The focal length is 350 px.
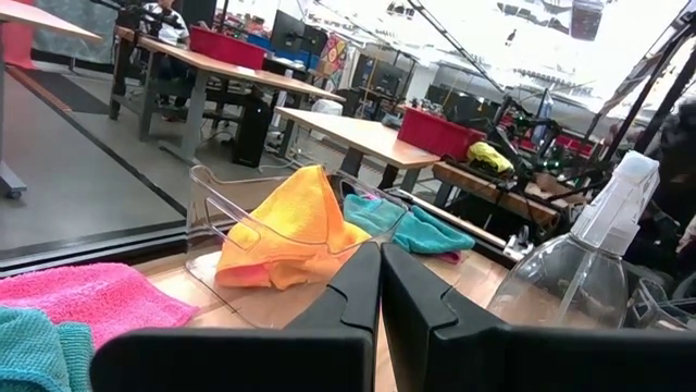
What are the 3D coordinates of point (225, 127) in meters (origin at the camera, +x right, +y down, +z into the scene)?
(-1.349, -0.770, 3.801)

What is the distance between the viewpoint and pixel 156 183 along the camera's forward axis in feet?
8.094

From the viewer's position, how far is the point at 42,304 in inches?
10.38

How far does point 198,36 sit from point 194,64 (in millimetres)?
588

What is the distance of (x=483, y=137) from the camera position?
89.62 inches

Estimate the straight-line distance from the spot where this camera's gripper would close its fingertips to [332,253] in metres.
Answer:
0.256

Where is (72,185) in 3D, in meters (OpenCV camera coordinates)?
(-1.674, -0.082, 2.098)

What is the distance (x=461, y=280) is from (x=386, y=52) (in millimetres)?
4887

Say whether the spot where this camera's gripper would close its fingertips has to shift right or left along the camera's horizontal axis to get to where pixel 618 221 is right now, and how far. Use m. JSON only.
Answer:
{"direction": "right", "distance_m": 0.154}

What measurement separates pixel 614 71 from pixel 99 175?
506.8 cm

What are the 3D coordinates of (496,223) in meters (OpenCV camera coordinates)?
(0.774, 0.130, 1.864)

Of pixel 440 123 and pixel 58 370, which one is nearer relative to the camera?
pixel 58 370

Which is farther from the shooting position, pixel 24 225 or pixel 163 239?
pixel 24 225

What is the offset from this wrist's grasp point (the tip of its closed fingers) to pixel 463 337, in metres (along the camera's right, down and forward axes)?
(0.007, 0.002, -0.055)

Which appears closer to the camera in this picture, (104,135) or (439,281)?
(439,281)

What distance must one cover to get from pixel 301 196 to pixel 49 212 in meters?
2.059

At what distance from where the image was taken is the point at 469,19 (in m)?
4.624

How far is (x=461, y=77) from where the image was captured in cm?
477.6

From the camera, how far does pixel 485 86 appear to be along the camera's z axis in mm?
4669

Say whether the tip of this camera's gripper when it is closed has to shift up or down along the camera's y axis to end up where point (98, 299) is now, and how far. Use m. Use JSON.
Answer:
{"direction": "down", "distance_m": 0.064}

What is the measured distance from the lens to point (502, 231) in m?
1.844

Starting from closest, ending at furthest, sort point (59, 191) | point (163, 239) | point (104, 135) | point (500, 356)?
1. point (500, 356)
2. point (163, 239)
3. point (59, 191)
4. point (104, 135)

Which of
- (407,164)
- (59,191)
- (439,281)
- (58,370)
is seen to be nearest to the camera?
(439,281)

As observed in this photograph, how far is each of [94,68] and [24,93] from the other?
4.482ft

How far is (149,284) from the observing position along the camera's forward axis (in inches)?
13.13

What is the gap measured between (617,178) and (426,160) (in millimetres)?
1653

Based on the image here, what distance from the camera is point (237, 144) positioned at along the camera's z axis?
135.88 inches
